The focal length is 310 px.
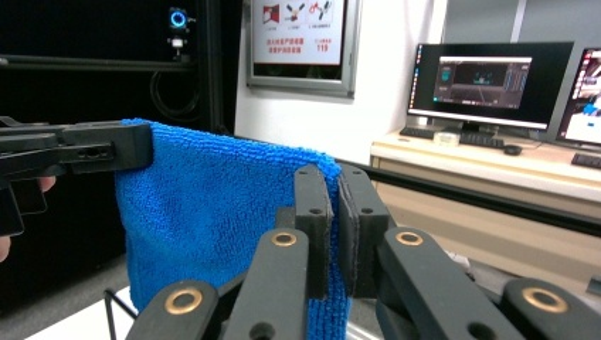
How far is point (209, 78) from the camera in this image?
136.9cm

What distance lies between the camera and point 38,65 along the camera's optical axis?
0.963 meters

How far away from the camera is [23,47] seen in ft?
3.211

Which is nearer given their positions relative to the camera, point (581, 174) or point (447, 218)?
point (581, 174)

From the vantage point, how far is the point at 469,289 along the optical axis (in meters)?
0.055

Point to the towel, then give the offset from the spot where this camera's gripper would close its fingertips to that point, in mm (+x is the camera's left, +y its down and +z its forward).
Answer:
[213, 206], offset (55, 11, 53)

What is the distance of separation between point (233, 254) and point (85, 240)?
151.7 centimetres

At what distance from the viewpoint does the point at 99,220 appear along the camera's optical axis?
1.380 m

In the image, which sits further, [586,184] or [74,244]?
[74,244]

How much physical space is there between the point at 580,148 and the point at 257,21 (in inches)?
59.87

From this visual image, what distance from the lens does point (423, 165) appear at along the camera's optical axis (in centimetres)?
119.0

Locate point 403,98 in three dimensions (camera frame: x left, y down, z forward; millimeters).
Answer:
(-524, -365, 1545)

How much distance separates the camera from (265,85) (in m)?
1.568

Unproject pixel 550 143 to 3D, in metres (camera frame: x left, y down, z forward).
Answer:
(-1.076, -0.116, 1.305)

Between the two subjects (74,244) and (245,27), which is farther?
(245,27)

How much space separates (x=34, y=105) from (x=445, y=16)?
1845 millimetres

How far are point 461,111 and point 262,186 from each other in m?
1.541

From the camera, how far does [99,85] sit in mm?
1175
